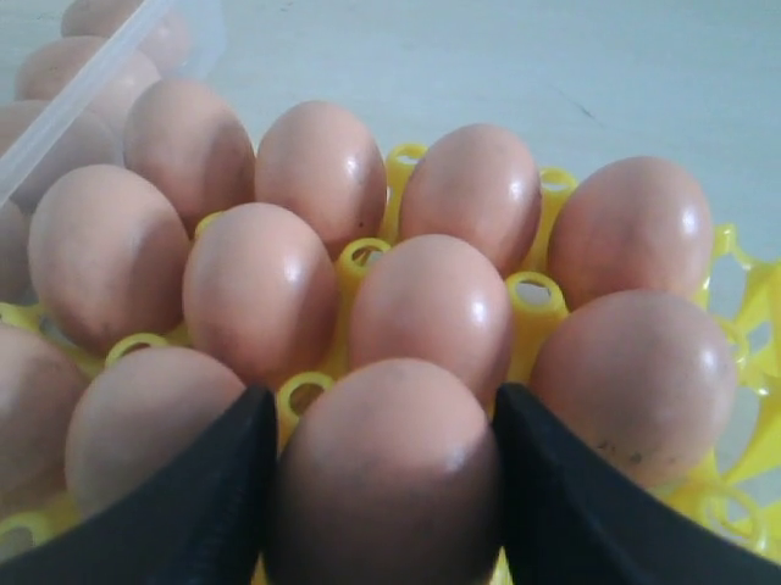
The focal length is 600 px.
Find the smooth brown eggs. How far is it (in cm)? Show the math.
Pixel: (430, 311)
Opposite edges: (359, 291), (512, 335)
Apparent span = √((512 - 359)² + (335 - 291)²) = 159 px
Physical span ≈ 3.8 cm
Depth = focal length × physical span / apparent span = 600 × 3.8 / 159 = 14.3 cm
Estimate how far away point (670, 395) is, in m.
0.13
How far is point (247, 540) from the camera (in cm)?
9.7
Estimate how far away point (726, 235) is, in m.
0.19
